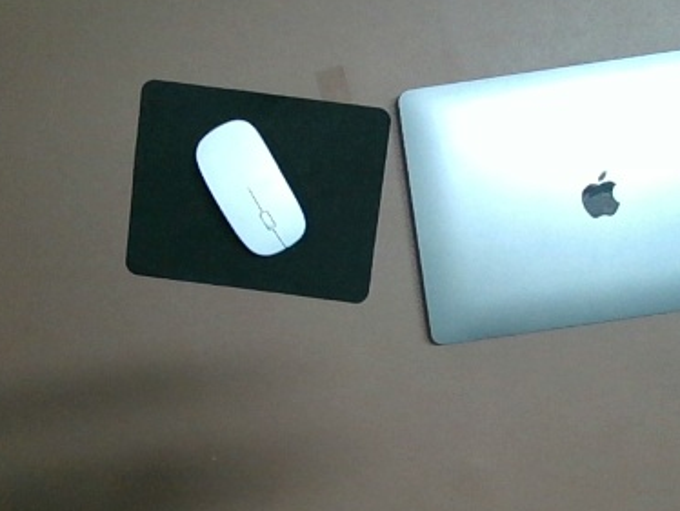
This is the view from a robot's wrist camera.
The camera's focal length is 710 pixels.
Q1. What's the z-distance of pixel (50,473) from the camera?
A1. Around 0.622 metres

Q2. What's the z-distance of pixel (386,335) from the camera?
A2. Around 0.596 metres

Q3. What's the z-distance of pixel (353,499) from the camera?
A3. Around 0.608 metres

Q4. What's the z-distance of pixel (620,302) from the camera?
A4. Around 0.576 metres

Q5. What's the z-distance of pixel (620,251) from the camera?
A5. Around 0.573 metres

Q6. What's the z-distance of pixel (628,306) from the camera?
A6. Around 0.576 metres

